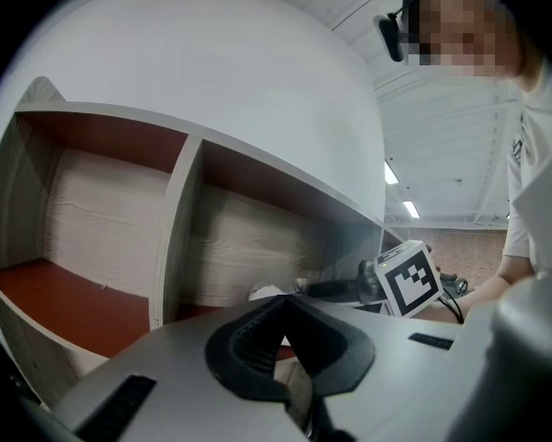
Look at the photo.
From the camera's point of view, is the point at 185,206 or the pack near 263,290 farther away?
I'd go with the pack near 263,290.

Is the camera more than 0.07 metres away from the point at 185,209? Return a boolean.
True

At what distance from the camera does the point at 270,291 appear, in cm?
The depth is 19.8 centimetres.

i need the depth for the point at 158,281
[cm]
Estimated at 7.6 centimetres.

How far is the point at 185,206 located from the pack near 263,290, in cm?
Estimated: 16.0 centimetres.

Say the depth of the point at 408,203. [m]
Estimated at 2.254 metres.

